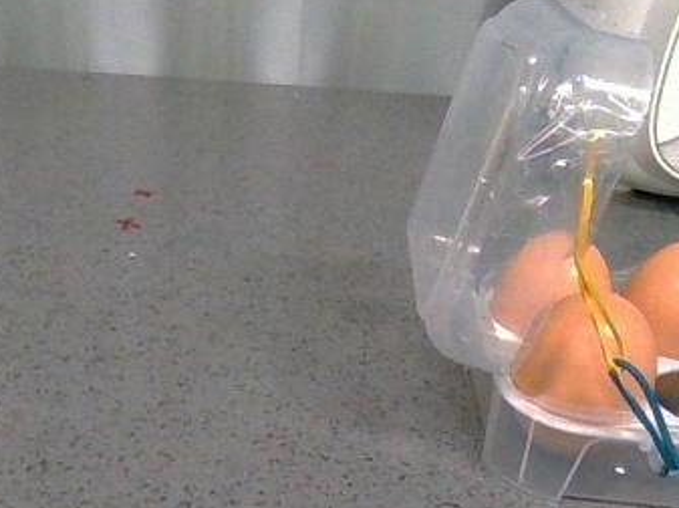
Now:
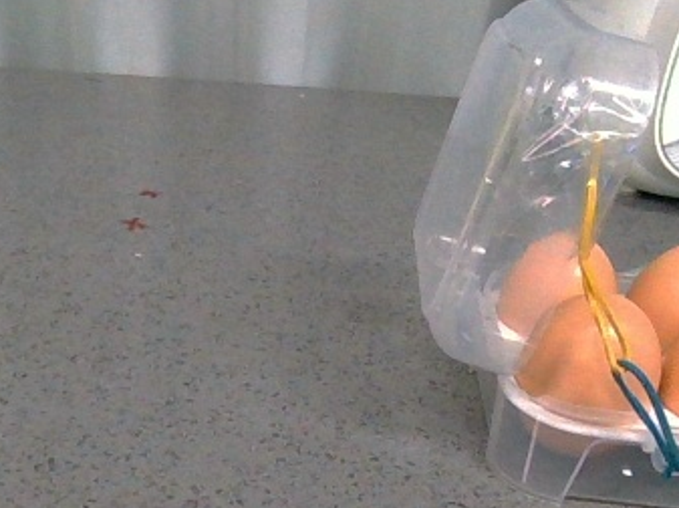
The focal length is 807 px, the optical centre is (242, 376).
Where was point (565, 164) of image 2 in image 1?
[560, 163]
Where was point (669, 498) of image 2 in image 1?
[665, 497]
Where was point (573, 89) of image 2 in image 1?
[568, 88]
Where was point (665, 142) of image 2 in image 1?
[660, 140]
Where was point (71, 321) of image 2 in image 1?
[64, 321]
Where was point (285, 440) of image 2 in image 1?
[279, 440]
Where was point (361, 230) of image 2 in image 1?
[356, 230]
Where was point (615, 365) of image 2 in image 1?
[612, 364]
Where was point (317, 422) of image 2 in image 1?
[311, 422]
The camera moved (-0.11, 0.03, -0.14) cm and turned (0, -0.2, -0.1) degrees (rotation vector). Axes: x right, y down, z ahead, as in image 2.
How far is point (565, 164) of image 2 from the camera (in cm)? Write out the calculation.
Same point in image 1: (560, 163)
Lens distortion: small
With the camera's turn undone = (560, 163) rotated by (0, 0.2, 0.1) degrees = (564, 163)
Shift in x = 564 - 565 = -1 px, too small to triangulate
Depth ≈ 22.0 cm
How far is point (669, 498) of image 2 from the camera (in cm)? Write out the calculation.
Same point in image 1: (665, 497)
Lens distortion: small
With the camera's turn undone = (665, 497) rotated by (0, 0.2, 0.1) degrees = (668, 498)
Shift in x = 668 - 669 = -1 px, too small to triangulate
Depth ≈ 25.5 cm
